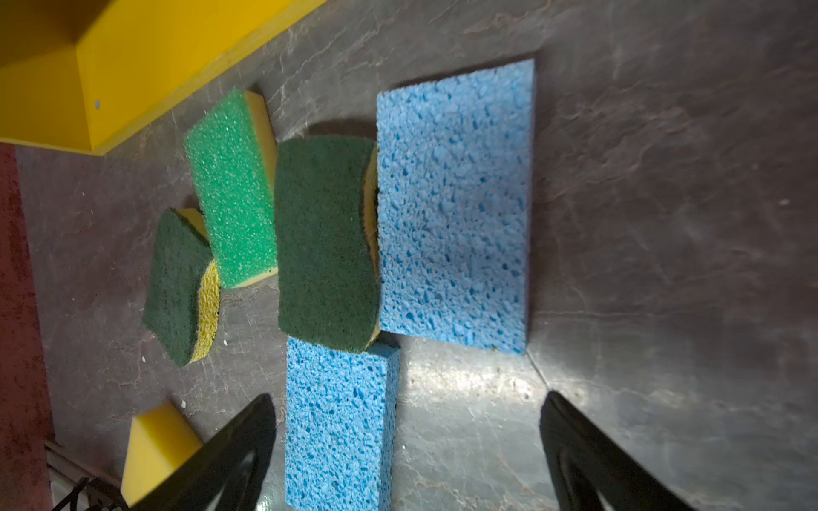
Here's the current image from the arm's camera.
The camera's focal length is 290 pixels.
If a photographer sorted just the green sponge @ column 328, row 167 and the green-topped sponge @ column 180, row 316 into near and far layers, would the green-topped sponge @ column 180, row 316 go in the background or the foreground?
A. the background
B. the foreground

A

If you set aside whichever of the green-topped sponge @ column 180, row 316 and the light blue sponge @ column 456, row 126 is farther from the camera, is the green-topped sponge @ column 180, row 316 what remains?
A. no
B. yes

A

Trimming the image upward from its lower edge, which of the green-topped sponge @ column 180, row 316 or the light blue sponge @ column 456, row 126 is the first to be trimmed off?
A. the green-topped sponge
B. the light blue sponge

A

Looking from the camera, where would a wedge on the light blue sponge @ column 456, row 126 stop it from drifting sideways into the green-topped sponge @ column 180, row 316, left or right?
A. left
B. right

A

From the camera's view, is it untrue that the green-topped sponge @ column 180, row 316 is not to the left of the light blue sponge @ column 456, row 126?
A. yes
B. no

A

